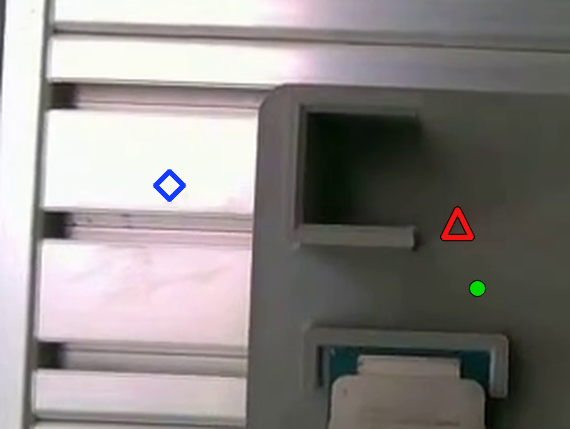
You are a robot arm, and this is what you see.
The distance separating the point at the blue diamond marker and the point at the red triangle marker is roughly 3 inches.
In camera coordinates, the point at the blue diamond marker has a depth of 10 inches.
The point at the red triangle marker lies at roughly 9 inches from the camera.
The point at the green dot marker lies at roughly 9 inches from the camera.
